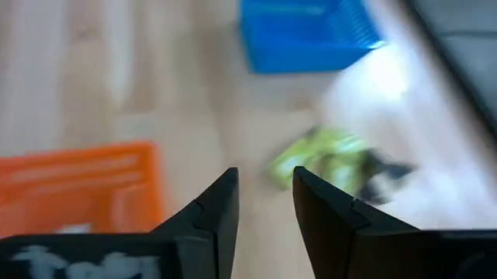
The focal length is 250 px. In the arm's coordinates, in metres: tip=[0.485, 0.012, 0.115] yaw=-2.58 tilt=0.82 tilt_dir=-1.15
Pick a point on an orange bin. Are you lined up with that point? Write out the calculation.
Orange bin: pixel (74, 190)
Spot straight below the gripper: (239, 223)
Error right in the image ≈ -0.132 m
Error up in the image ≈ 0.019 m
Image right, in the arm's axes = (cos(yaw), sin(yaw)) = (cos(-2.58), sin(-2.58)) = (-0.846, -0.533)
Image up, in the arm's axes = (-sin(yaw), cos(yaw)) = (0.533, -0.846)
Move = error right × image right + error up × image up = -0.132 × (-0.846, -0.533) + 0.019 × (0.533, -0.846) = (0.122, 0.054) m
New position = tip + move = (0.485, 0.012) + (0.122, 0.054) = (0.607, 0.066) m
Length of the move = √(0.122² + 0.054²) = 0.133 m
Lined up (within 0.02 m)? 0.133 ≥ 0.02, so no
